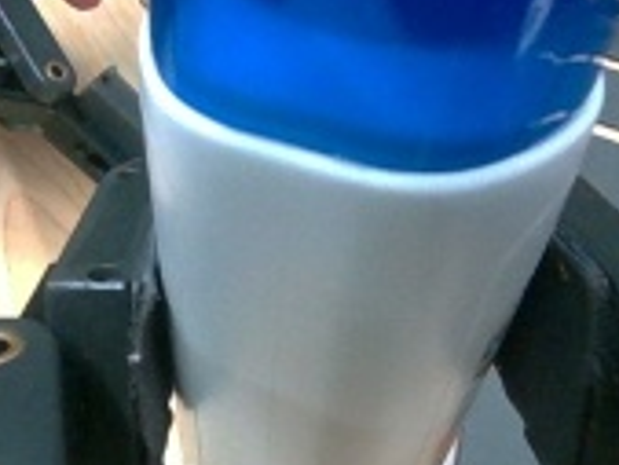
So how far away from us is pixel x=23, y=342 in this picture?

Depth: 7.0 cm.

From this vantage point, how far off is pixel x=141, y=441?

Somewhere near 7.7 cm.

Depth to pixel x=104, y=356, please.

Maybe 7.5 cm.

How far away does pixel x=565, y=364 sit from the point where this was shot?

Around 8.2 cm.

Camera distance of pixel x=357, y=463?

I'd say 8.6 cm.

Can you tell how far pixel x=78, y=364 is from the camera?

7.5 cm, roughly.

